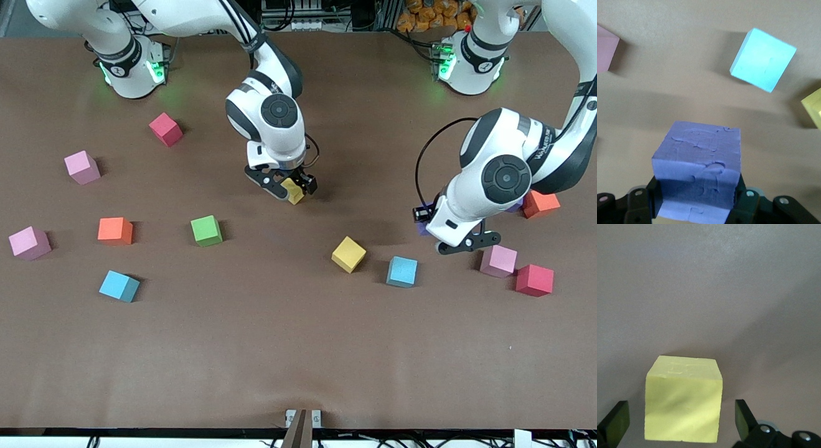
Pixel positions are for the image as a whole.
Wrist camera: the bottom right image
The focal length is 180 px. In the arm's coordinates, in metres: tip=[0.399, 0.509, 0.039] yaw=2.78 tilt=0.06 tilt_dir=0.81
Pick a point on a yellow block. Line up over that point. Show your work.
Yellow block: pixel (683, 406)
Going straight down, the gripper lands at: (682, 402)
Gap right in the picture: about 0.003 m
Gap up in the picture: about 0.007 m (measured in the arm's xy plane; from this camera angle, the point appears below the landing spot)
Picture right, in the arm's axes = (cos(yaw), sin(yaw)) = (cos(2.78), sin(2.78)) = (-0.935, 0.354)
Picture up, in the arm's axes = (-sin(yaw), cos(yaw)) = (-0.354, -0.935)
Move = gap right * picture right + gap up * picture up = 0.003 * (-0.935, 0.354) + 0.007 * (-0.354, -0.935) = (-0.005, -0.005) m
New position = tip + move = (0.399, 0.509) + (-0.005, -0.005) = (0.394, 0.504) m
Length of the move = sqrt((-0.005)^2 + (-0.005)^2) = 0.007 m
Lined up before the move (within 0.02 m)? 0.007 < 0.02, so yes
